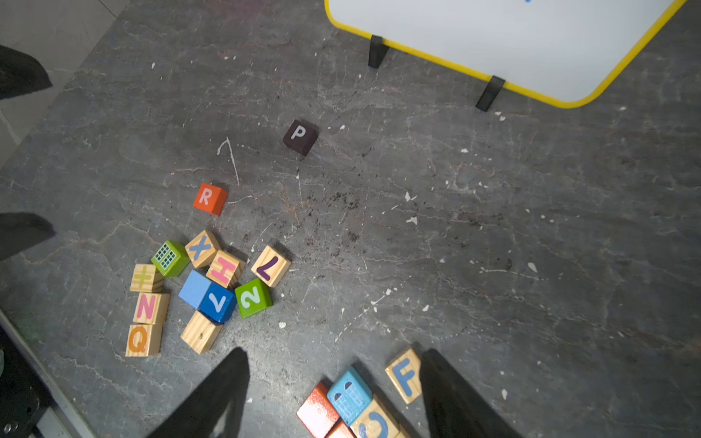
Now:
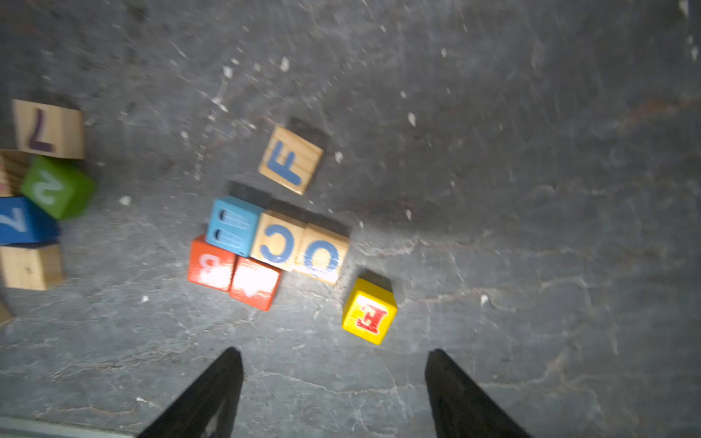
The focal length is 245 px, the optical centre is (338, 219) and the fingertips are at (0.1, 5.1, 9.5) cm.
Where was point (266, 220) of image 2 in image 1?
[373, 406]
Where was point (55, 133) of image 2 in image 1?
[275, 271]
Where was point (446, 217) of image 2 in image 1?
out of view
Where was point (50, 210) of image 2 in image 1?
[242, 310]
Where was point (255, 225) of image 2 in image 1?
[365, 406]
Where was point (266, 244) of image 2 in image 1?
[365, 424]
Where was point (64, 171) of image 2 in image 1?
[264, 292]
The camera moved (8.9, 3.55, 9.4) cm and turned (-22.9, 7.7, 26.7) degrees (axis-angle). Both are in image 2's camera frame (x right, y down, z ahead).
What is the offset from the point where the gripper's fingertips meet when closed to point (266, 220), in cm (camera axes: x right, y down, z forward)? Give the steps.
In image 1: (373, 406)
Lens distortion: small
With the camera's turn undone = (373, 406) rotated by (22.9, -7.7, -26.7) degrees = (383, 262)
Parallax in x = 383 - 266 = 117 px
Pixels from centre = 383 - 338 = 45 px
Depth = (focal length * move right - pixels from centre * move ahead) / parallax = (245 * 8.9 - 45 * 9.4) / 117 = (2180.5 - 423) / 117 = 1757.5 / 117 = 15.0 cm
Right of the camera = (x - centre x) * depth / focal length = (266 - 338) * 15.0 / 245 = -4.4 cm
Down from the camera = (y - centre y) * depth / focal length = (220 - 219) * 15.0 / 245 = 0.1 cm
Offset = (right, down, depth) - fingertips = (-4.4, 0.1, 15.0) - (0.1, 5.1, 9.5) = (-4.5, -5.0, 5.5) cm
Would the fingertips close on that exact spot? no
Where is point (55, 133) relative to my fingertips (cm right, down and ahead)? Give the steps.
In image 1: (275, 271)
Lens distortion: small
With the camera's turn undone = (275, 271) rotated by (22.9, -7.7, -26.7) degrees = (250, 206)
Parallax in x = 250 - 55 = 195 px
Pixels from centre = 250 - 338 = -88 px
Depth = (focal length * move right - pixels from centre * move ahead) / parallax = (245 * 8.9 - (-88) * 9.4) / 195 = (2180.5 - (-827.2)) / 195 = 3007.7 / 195 = 15.4 cm
Right of the camera ~ -17.8 cm
Down from the camera ~ -5.1 cm
Offset = (right, down, depth) - fingertips = (-17.8, -5.1, 15.4) - (0.1, 5.1, 9.5) = (-17.9, -10.2, 5.9) cm
Would the fingertips close on that exact spot? no
